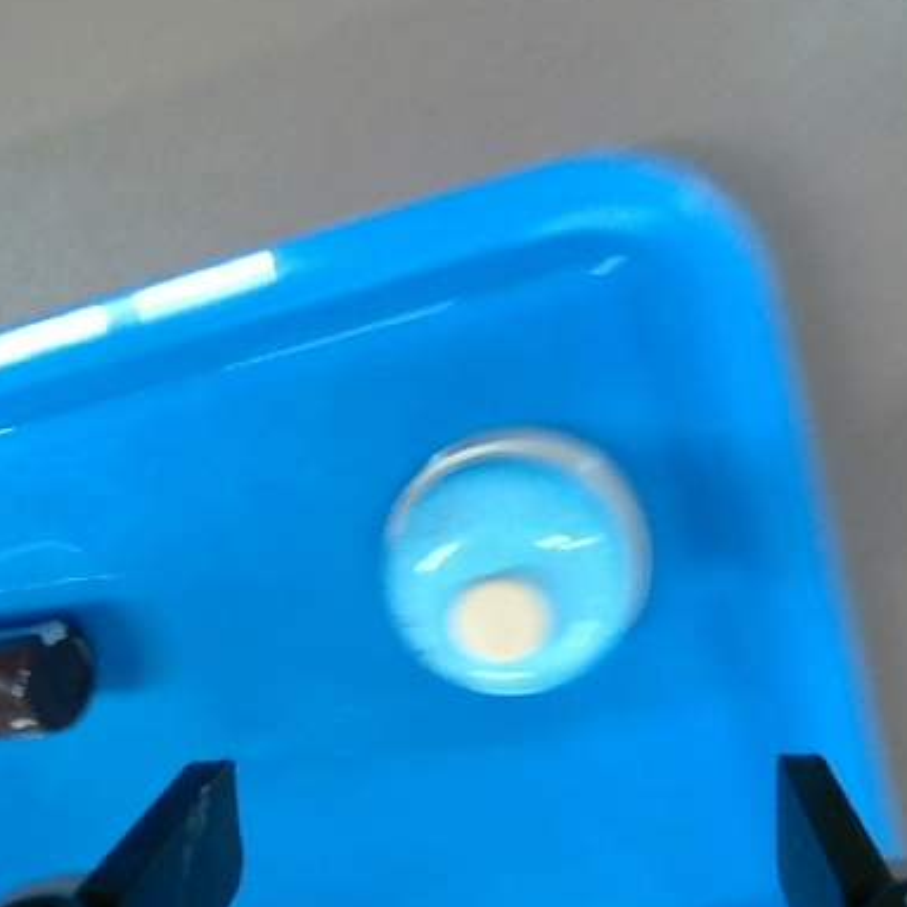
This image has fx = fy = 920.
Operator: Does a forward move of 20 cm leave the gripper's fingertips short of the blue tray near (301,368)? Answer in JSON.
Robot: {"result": false}
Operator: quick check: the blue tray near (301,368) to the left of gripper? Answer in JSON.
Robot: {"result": true}
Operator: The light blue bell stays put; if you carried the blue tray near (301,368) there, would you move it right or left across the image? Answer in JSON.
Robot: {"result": "right"}
